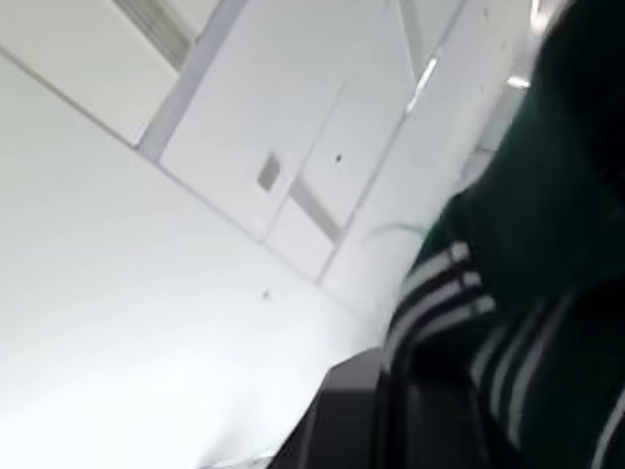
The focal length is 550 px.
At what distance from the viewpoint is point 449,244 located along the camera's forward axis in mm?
90

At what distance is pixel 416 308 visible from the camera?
0.09m

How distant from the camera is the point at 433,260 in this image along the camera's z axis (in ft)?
0.30

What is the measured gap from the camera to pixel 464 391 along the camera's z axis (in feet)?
0.24

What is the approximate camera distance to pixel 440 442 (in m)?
0.07

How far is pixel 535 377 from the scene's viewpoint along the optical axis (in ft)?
0.29

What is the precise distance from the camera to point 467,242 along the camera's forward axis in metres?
0.09
